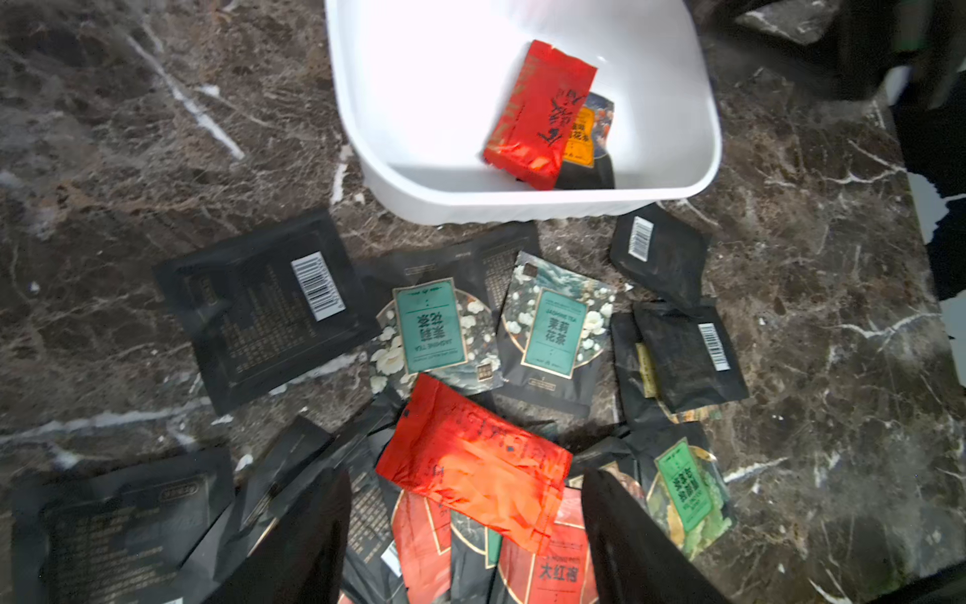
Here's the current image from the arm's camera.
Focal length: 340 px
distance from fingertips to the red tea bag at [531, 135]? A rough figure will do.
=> That's about 210 mm.
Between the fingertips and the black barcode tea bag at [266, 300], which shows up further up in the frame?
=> The black barcode tea bag at [266, 300] is further up in the frame.
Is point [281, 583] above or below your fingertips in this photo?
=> Point [281, 583] appears below the fingertips in the photo.
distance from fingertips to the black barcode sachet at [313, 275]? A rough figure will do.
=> That's about 148 mm.
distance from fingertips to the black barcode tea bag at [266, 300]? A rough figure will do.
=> That's about 150 mm.
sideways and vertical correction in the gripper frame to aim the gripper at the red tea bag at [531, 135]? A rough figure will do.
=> It's 39 mm to the right and 74 mm up in the gripper's frame.
